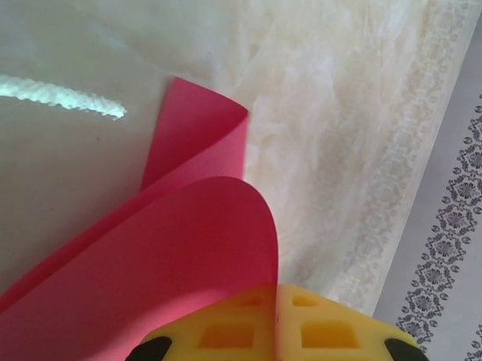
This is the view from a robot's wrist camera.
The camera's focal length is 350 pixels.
Query: The paper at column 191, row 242: how far in front of the fingers, along the direction the hand points?
Result: 1.2 cm
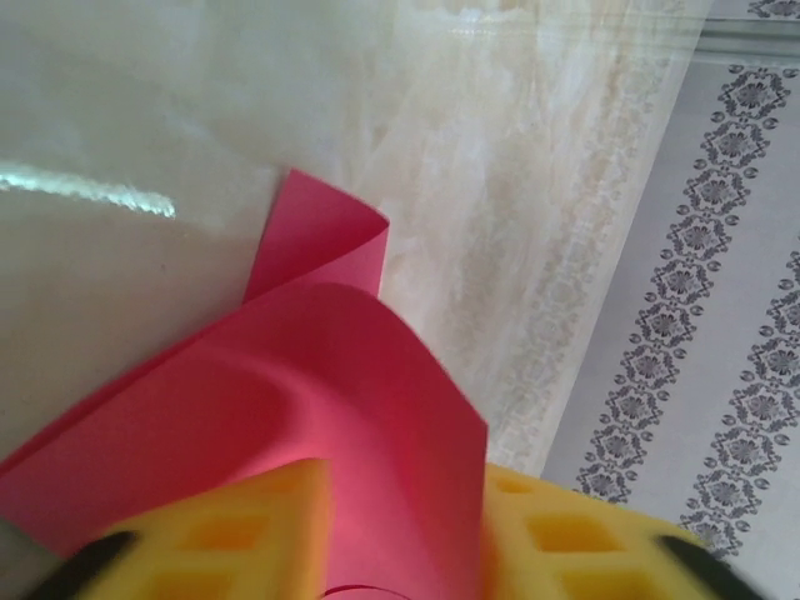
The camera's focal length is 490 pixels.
Query: The paper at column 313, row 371: how far in front of the fingers, along the direction the hand points?
Result: 0.9 cm
